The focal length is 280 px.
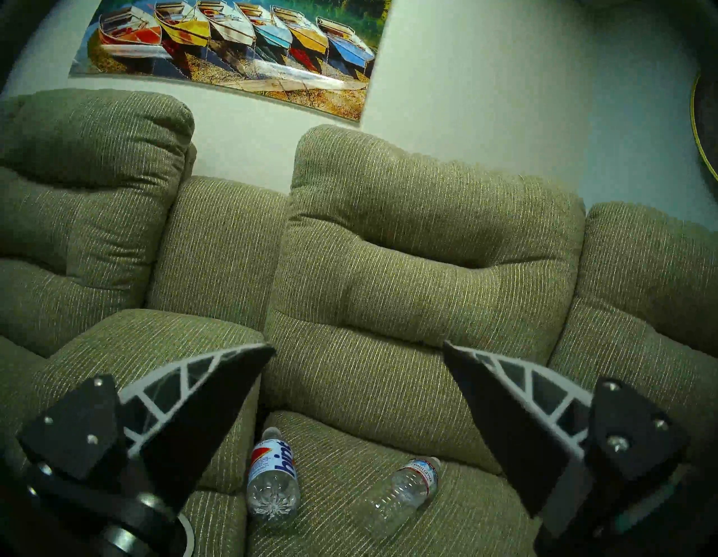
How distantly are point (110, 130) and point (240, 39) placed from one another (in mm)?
619

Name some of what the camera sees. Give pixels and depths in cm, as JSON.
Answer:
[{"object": "crinkled bottle", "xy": [404, 494], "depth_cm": 38.3}]

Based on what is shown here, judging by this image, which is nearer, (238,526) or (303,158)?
(238,526)

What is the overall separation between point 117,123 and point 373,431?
84.7cm

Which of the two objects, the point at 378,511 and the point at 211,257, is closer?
the point at 378,511

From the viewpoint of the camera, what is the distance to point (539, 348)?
508 millimetres

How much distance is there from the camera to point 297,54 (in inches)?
34.01

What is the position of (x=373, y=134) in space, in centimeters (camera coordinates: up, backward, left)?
(52.3, -99.6, -6.8)

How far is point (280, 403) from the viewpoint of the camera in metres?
0.594

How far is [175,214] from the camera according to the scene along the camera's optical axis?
2.079 ft

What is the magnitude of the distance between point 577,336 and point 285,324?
610 millimetres

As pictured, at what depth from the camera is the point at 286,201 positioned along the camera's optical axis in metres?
0.769

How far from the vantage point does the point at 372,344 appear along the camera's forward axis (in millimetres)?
587

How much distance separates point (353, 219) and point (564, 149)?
122.7 cm

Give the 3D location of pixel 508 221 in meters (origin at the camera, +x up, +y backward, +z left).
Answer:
(0.111, -0.560, -0.328)

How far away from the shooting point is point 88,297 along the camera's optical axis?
475mm

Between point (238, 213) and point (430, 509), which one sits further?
point (238, 213)

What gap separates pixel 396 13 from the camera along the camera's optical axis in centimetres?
88.5
